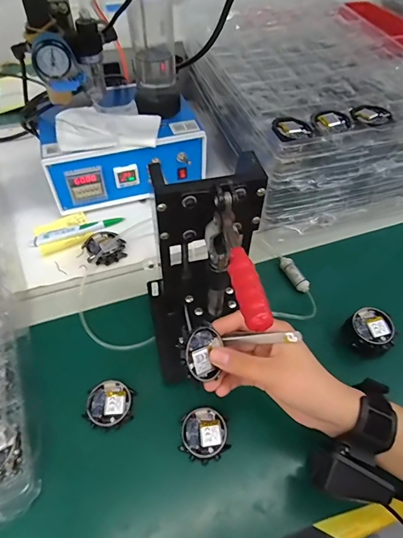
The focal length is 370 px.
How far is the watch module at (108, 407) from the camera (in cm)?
39.1
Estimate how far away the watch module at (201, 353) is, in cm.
32.1
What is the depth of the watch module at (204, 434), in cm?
37.1
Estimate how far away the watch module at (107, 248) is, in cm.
51.3
